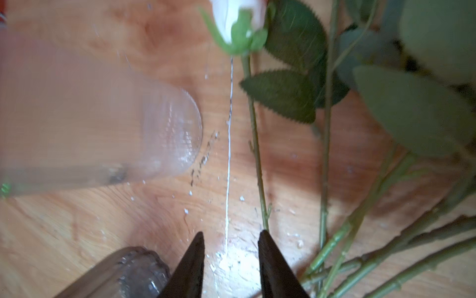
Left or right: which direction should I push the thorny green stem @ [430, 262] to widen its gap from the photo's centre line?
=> Right
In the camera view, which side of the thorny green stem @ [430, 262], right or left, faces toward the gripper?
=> Left
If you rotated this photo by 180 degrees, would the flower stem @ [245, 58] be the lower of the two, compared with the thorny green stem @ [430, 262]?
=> Yes
